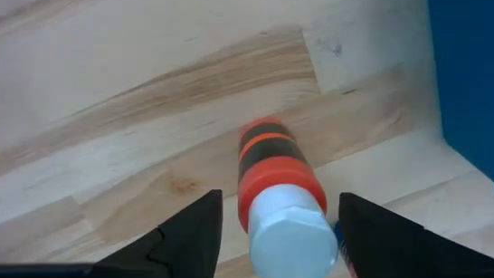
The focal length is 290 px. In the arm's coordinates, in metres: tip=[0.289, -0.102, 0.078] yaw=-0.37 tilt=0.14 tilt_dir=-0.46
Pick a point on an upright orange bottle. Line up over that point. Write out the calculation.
Upright orange bottle: at (275, 190)
Where the gripper would land: (281, 203)
Gap right in the image ≈ -0.005 m
Gap up in the image ≈ 0.009 m
Image right, in the arm's axes = (cos(yaw), sin(yaw)) = (cos(-0.37), sin(-0.37)) = (0.932, -0.362)
Image up, in the arm's axes = (-sin(yaw), cos(yaw)) = (0.362, 0.932)
Move = gap right · image right + gap up · image up = -0.005 · (0.932, -0.362) + 0.009 · (0.362, 0.932) = (-0.001, 0.010) m
New position = tip + move = (0.289, -0.102) + (-0.001, 0.010) = (0.288, -0.092) m
Distance to move = √((-0.001)² + 0.010²) = 0.010 m
Lined up before the move (within 0.02 m)? 0.010 < 0.02, so yes
